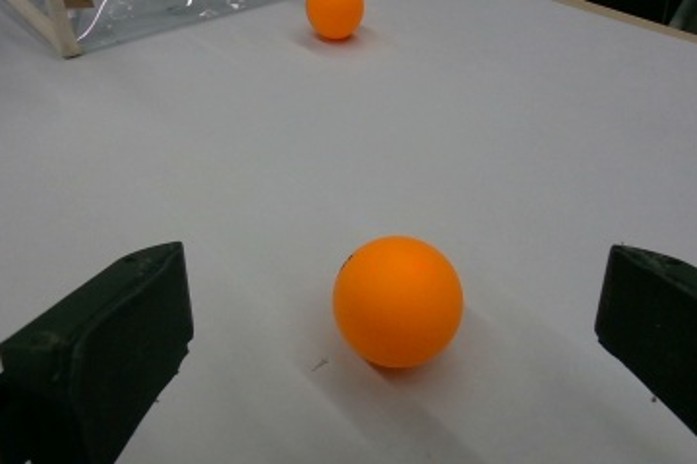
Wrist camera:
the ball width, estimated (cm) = 3.8
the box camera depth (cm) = 25.8
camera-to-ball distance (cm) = 11.4
